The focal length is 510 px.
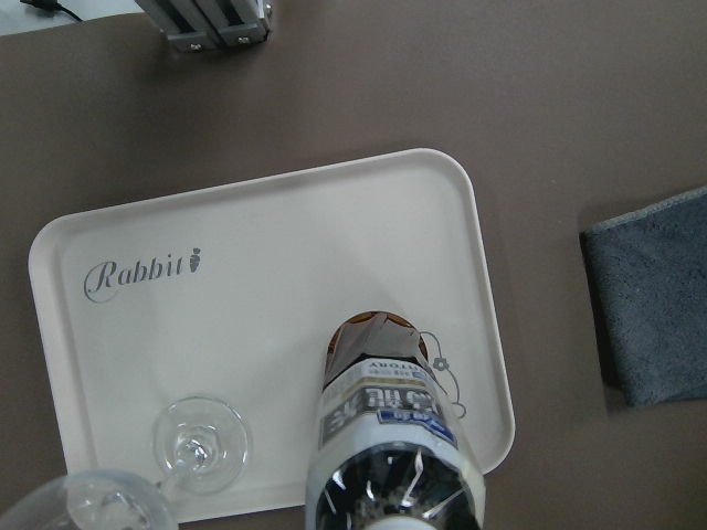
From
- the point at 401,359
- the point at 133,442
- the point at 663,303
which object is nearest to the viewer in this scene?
the point at 401,359

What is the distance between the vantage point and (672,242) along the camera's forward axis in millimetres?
327

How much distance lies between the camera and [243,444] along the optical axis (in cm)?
34.9

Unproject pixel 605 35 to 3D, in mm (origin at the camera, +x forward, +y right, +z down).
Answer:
(336, 166, -150)

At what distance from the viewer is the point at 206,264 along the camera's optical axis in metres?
0.351

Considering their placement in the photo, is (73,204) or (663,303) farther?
(73,204)

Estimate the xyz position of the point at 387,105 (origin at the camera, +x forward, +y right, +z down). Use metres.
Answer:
(0.344, 0.022, -0.106)

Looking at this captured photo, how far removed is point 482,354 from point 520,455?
72 millimetres

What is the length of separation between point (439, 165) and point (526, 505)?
235mm

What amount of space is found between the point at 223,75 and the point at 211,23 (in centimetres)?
3.8

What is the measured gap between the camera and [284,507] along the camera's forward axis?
1.140 feet

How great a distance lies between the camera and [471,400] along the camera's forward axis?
1.120ft

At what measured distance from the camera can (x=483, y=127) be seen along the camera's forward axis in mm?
341

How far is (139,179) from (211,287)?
0.296 feet

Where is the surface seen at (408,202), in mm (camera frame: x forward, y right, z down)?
(343, 36, -41)

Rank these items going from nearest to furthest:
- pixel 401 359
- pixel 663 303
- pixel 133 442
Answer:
pixel 401 359, pixel 663 303, pixel 133 442

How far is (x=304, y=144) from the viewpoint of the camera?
347 millimetres

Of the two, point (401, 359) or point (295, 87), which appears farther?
point (295, 87)

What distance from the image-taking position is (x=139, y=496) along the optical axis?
235mm

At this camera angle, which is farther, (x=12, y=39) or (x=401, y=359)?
(x=12, y=39)

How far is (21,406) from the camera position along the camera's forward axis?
0.358 m

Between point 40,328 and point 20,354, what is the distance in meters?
0.027
